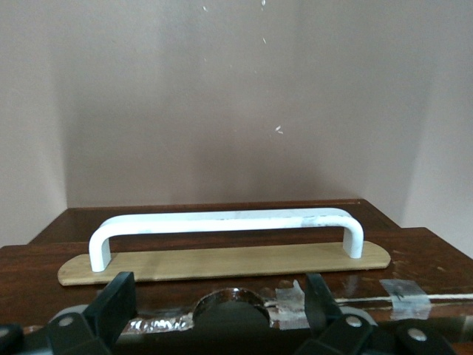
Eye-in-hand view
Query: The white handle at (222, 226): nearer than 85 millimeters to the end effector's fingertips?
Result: Yes.
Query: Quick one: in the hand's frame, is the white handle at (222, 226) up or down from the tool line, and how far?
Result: Up by 33 millimeters.
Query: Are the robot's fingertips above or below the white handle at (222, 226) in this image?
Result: Below.
